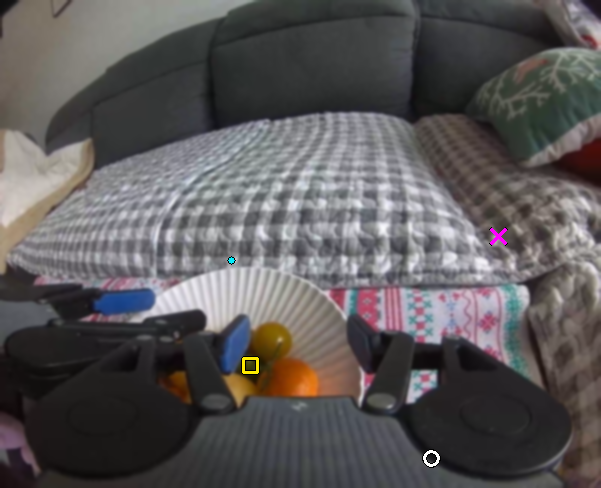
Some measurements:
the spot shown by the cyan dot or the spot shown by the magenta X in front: spot shown by the magenta X
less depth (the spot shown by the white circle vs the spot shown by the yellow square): spot shown by the white circle
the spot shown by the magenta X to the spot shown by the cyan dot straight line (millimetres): 278
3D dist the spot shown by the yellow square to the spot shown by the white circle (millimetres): 162
